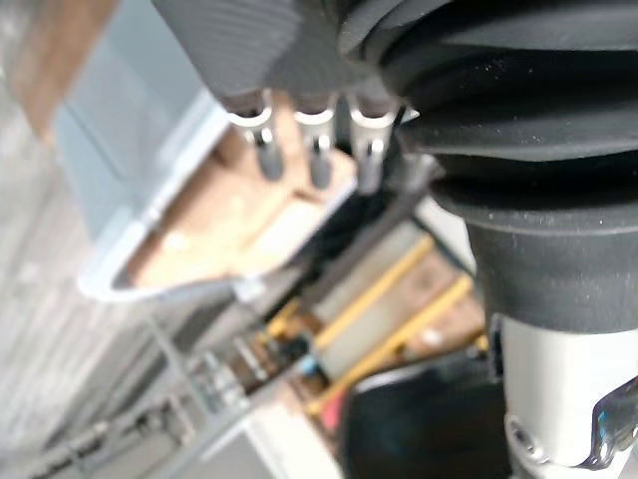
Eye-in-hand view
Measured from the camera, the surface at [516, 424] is 11.3cm away.
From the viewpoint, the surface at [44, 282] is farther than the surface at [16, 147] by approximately 33.2cm.
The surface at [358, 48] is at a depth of 7.0cm.
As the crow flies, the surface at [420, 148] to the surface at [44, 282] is 140.6cm.
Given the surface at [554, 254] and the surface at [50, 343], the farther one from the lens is the surface at [50, 343].
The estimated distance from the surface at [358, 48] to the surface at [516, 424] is 13.5cm.
